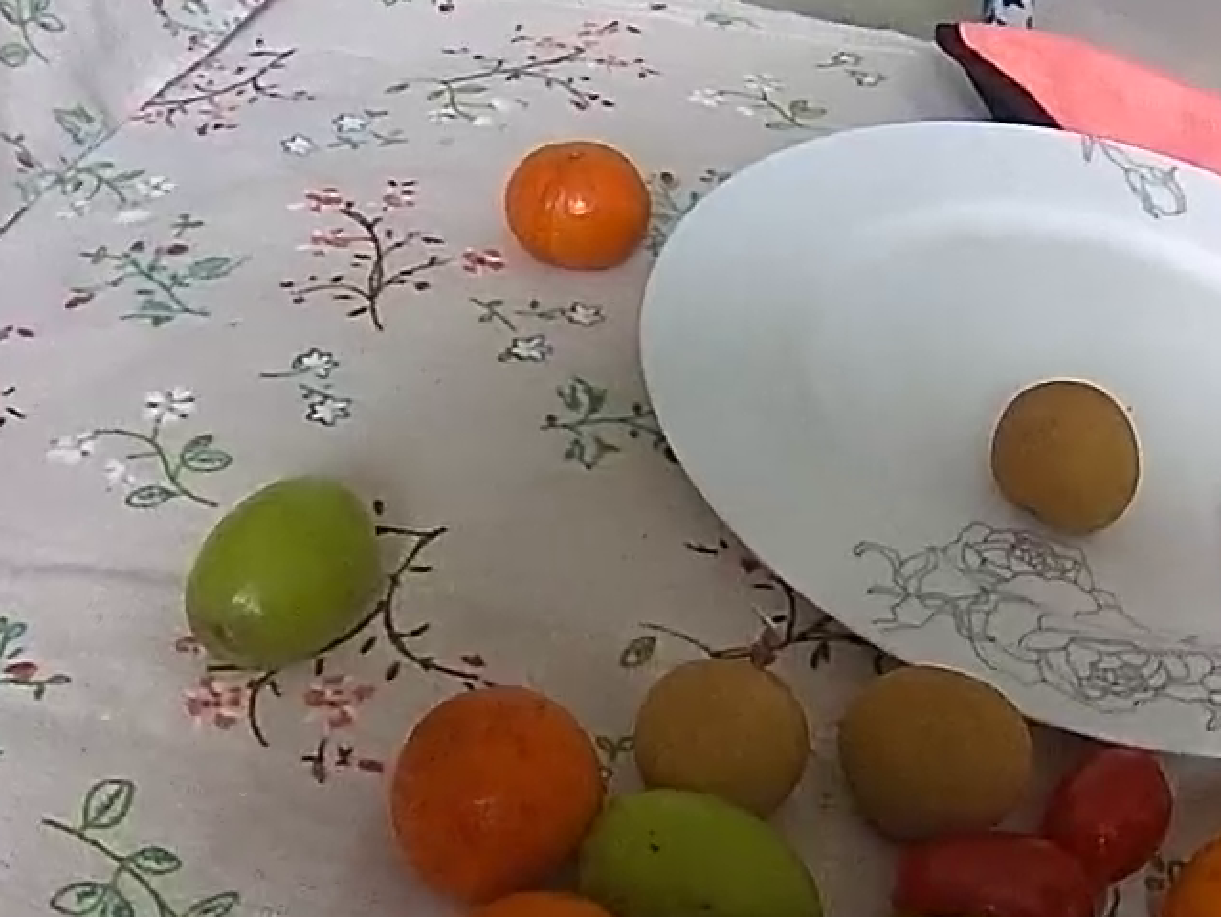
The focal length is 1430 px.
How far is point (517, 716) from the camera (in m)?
0.20
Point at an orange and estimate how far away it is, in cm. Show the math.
Position in the image: (577, 203)
Edges: (504, 206), (653, 206)
Size in the image = 653 - 504 = 149 px
Real size ≈ 3.4 cm
Depth = focal length · real size / size in the image = 1430 · 3.4 / 149 = 32.6 cm
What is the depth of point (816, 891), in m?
0.20
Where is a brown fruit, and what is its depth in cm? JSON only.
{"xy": [1063, 454], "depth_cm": 25.2}
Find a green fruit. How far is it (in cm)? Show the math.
Position in the image: (284, 569)
Edges: (201, 641), (368, 507)
Size in the image = √((368 - 201)² + (641 - 507)²) = 214 px
Real size ≈ 3.6 cm
Depth = focal length · real size / size in the image = 1430 · 3.6 / 214 = 24.1 cm
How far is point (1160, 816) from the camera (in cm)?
21.3
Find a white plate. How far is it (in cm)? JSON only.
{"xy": [906, 282], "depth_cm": 31.5}
